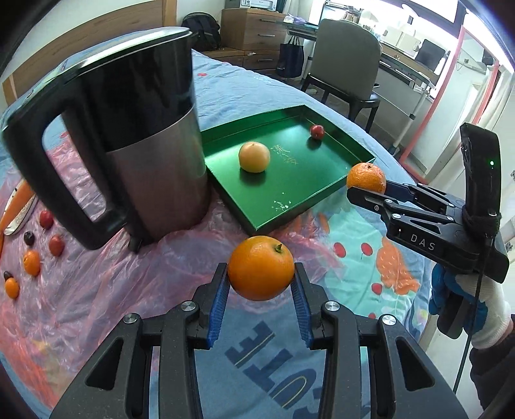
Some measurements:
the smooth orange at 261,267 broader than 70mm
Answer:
no
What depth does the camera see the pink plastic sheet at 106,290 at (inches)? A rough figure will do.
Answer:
Close to 7in.
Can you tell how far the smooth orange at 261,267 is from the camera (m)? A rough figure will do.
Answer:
0.10m from the camera.
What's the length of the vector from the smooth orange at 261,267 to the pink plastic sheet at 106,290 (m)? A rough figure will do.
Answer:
0.22m
